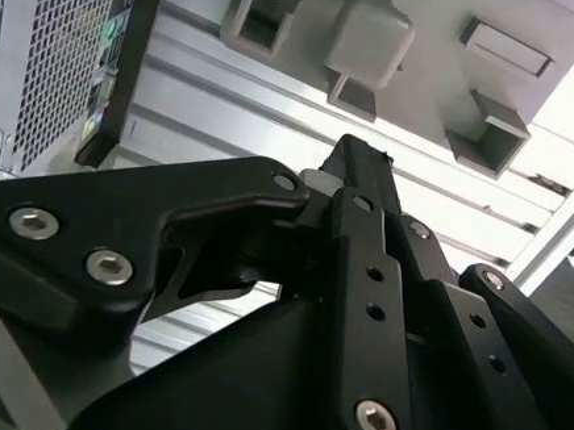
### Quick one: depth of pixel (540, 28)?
31.1 cm

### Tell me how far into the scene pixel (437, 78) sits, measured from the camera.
33.8 cm

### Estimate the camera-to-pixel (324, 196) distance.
13.0 cm

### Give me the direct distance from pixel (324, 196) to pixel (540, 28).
26.0 cm

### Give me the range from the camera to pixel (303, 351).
8.2 cm

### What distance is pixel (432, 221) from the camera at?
41.2 cm

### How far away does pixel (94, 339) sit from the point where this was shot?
7.3 cm

